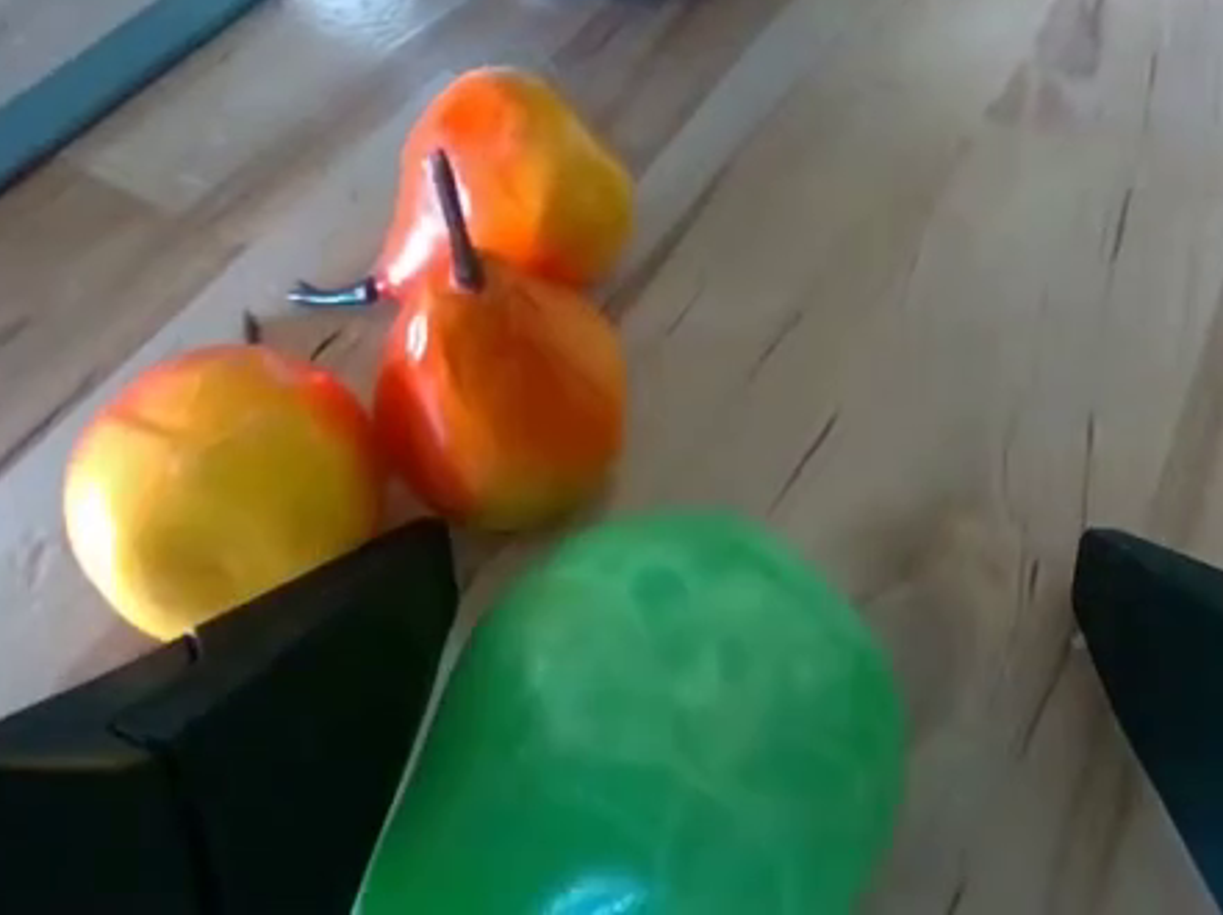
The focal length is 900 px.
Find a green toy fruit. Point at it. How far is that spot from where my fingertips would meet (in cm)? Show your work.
Where the fingertips would meet: pixel (760, 580), depth ≈ 11.0 cm
Green toy fruit: pixel (644, 722), depth ≈ 7.9 cm
Ahead = object depth − fingertip depth = 7.9 − 11.0 = -3.1 cm
Right of the fingertips ≈ -1.3 cm
Down from the fingertips ≈ 0.7 cm
Straight-line distance = √(ahead² + right² + down²) = √((-3.1)² + (-1.3)² + 0.7²) = 3.4 cm
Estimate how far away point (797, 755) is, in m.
0.082
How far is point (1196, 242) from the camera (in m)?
0.133
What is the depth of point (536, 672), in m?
0.082
